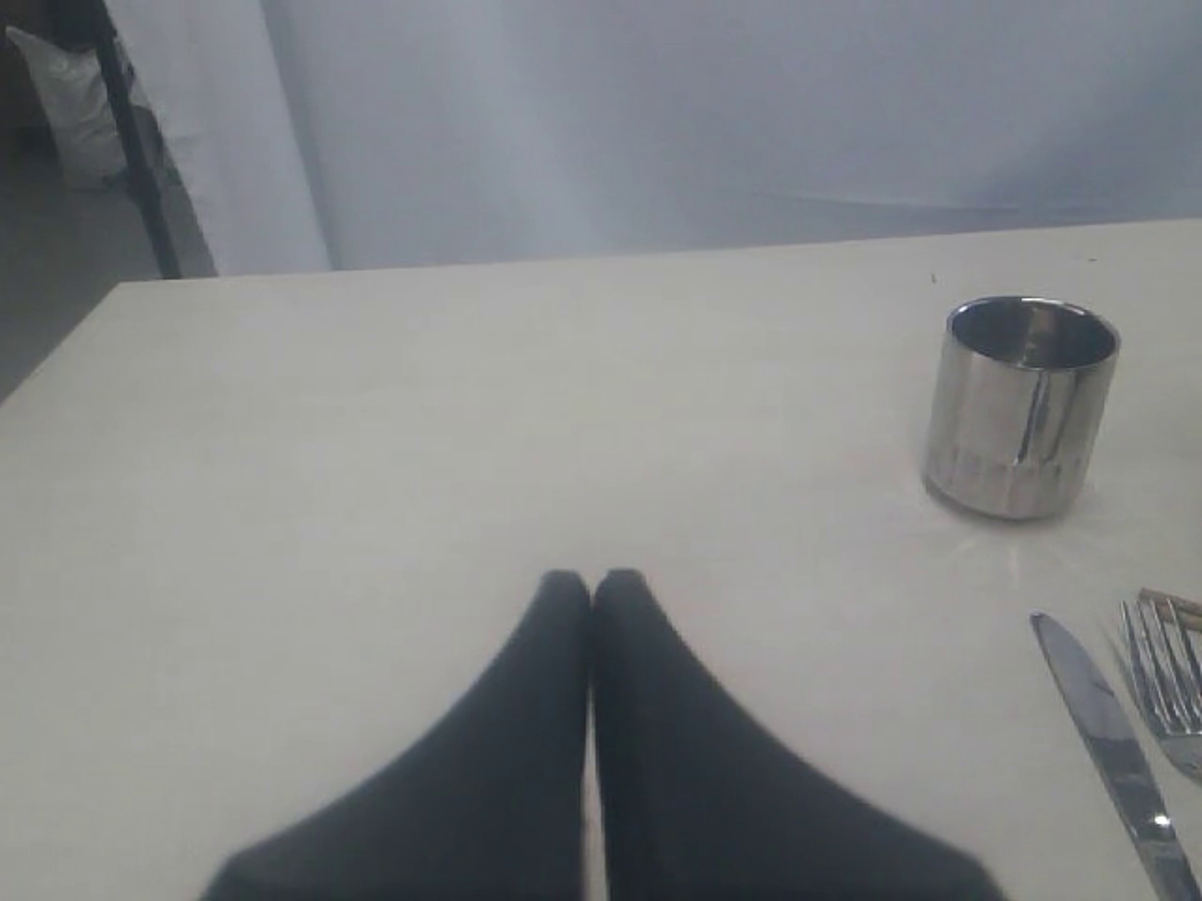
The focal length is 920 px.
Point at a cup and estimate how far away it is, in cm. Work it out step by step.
Location: (1024, 460)
Opposite edges: (999, 517), (1039, 299)
Apparent size = sqrt((1039 - 999)^2 + (517 - 299)^2) = 222 px
Real size: about 10.1 cm
Depth = focal length * real size / apparent size = 920 * 10.1 / 222 = 41.9 cm
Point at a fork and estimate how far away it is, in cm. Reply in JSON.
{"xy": [1167, 674], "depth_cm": 33.3}
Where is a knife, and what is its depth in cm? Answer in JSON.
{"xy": [1103, 727], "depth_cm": 31.6}
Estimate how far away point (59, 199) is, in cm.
277.4
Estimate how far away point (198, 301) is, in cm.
67.1
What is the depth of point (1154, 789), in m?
0.297
